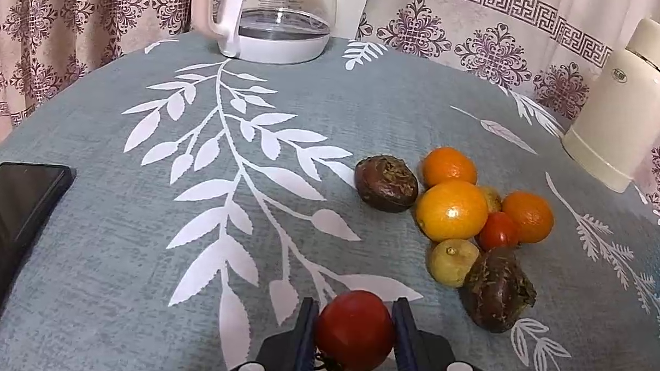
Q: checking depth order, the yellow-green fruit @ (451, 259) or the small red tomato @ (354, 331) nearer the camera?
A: small red tomato
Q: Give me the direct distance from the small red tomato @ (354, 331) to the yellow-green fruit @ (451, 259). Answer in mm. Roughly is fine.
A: 82
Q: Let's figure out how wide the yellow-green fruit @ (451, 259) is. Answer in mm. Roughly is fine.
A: 22
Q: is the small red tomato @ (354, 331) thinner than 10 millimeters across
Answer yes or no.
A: no
